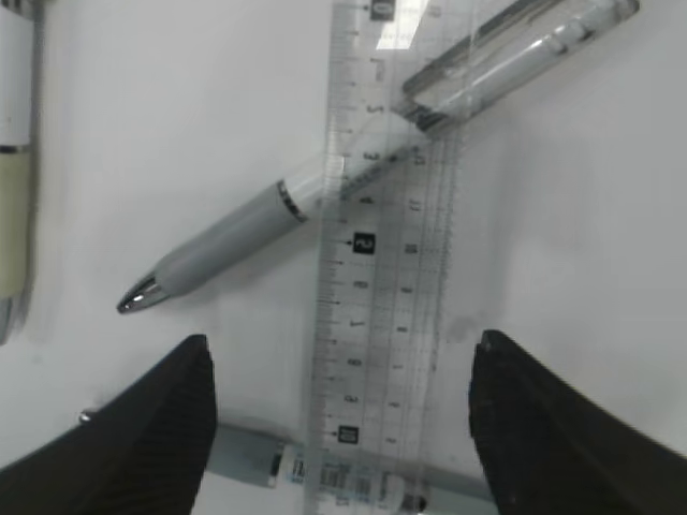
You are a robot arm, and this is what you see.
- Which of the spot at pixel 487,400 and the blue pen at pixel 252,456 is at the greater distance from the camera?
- The blue pen at pixel 252,456
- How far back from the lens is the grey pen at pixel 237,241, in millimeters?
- 126 mm
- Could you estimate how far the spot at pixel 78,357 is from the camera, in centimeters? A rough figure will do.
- 15 cm
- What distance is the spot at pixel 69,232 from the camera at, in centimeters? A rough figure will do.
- 14 cm
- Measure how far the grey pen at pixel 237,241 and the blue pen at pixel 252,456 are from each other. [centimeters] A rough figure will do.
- 6 cm
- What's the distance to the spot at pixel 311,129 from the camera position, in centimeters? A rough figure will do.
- 13 cm
